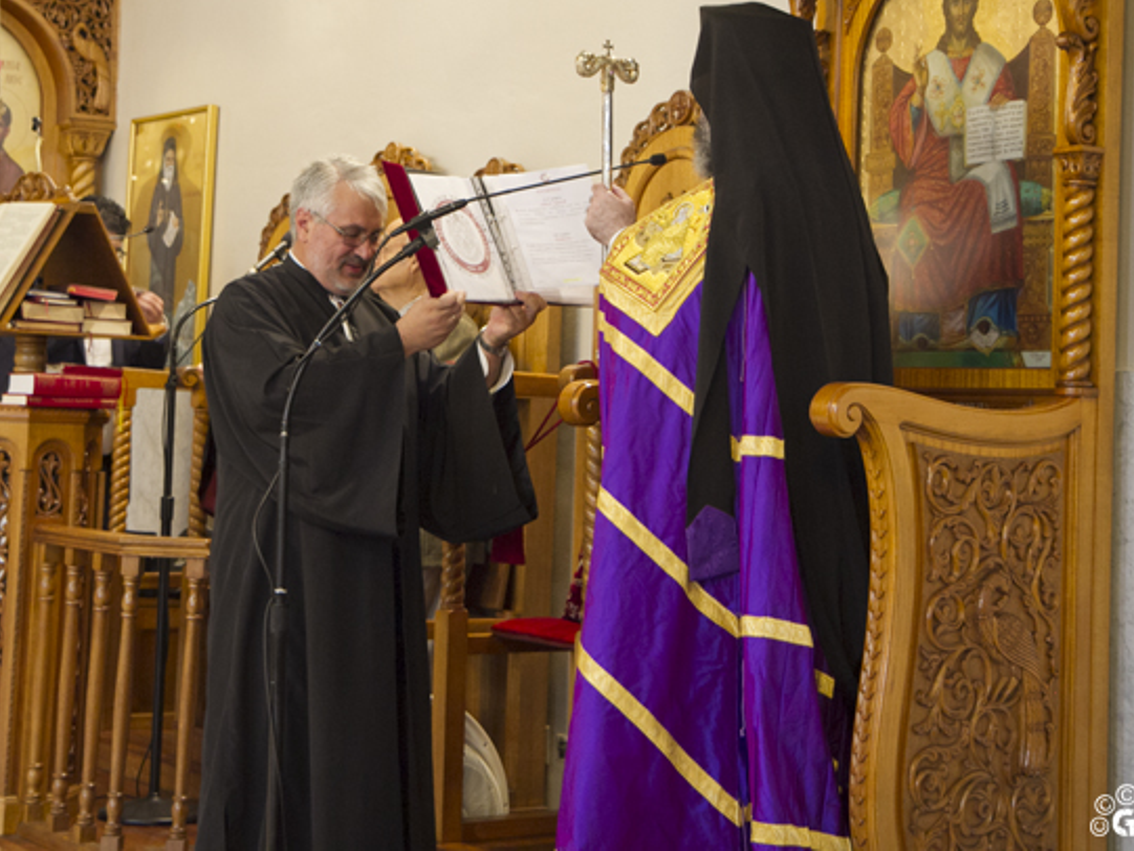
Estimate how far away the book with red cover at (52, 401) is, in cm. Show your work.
Opposite edges: (1, 399), (116, 405)
Physical span ≈ 35.7 cm
Span in the image = √((116 - 1)² + (405 - 399)²) = 115 px
Focal length ≈ 1660 px
Depth = focal length · physical span / span in the image = 1660 · 35.7 / 115 = 515.3 cm
